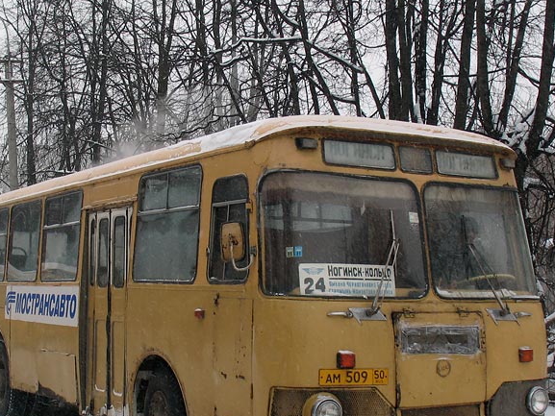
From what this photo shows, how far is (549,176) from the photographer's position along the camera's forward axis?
44.9 feet

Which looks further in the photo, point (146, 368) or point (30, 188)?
point (30, 188)

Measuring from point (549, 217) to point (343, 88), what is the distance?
16.7 feet

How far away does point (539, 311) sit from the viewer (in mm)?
7483

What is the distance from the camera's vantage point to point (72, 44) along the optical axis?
21681 mm

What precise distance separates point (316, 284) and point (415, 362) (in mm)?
936

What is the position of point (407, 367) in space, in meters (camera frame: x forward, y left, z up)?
(6.66, -0.94, -1.16)

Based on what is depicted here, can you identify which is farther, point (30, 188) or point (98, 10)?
point (98, 10)

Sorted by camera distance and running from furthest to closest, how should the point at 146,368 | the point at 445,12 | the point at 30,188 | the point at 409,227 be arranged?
the point at 445,12 → the point at 30,188 → the point at 146,368 → the point at 409,227

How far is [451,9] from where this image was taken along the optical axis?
15.0m

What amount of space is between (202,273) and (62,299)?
3.25 m

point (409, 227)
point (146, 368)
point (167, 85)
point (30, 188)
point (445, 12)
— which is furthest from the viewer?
point (167, 85)

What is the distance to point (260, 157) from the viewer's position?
22.5ft

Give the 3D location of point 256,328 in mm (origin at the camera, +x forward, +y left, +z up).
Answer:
(6600, 153, -870)

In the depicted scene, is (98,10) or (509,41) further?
(98,10)

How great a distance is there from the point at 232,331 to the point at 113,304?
2.38m

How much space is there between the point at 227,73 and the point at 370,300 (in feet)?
38.3

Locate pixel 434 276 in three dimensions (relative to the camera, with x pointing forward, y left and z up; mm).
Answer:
(7035, -1190, -521)

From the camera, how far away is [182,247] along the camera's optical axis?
783 cm

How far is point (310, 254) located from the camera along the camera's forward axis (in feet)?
21.7

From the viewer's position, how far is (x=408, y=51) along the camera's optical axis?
14401 millimetres

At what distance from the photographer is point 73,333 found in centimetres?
974

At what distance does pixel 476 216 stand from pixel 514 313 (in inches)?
32.4
